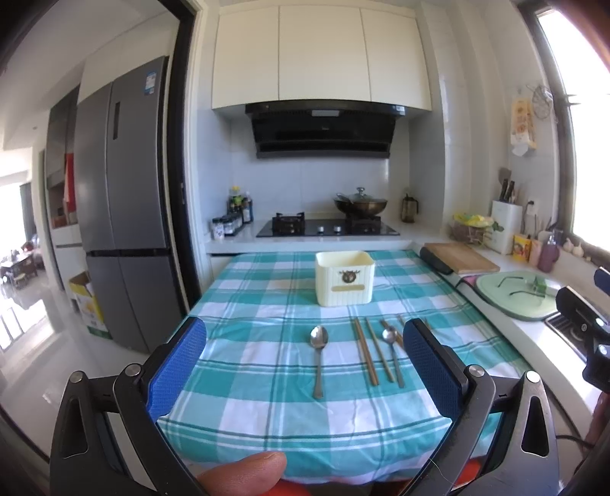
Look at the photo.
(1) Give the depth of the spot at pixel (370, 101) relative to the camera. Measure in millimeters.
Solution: 1059
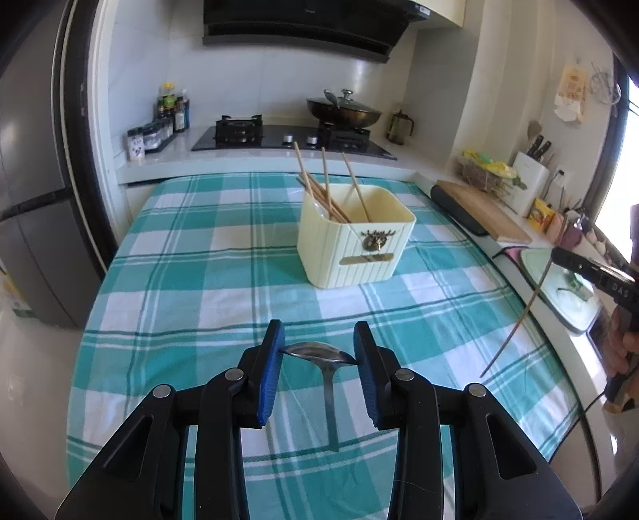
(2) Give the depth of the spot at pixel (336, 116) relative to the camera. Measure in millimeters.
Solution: 807
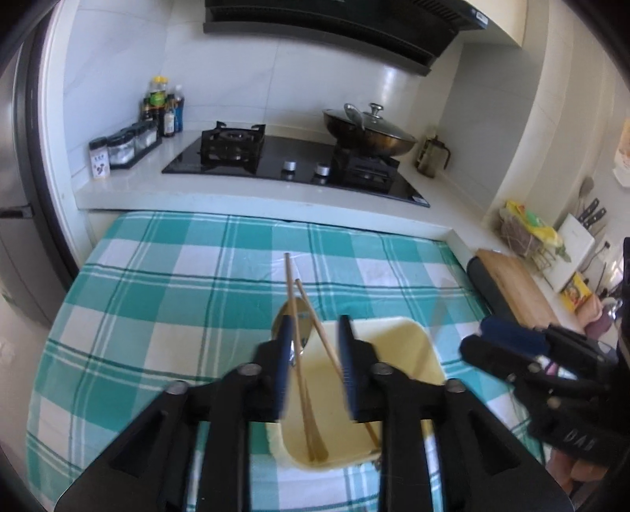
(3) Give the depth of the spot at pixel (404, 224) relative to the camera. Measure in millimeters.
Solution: 575
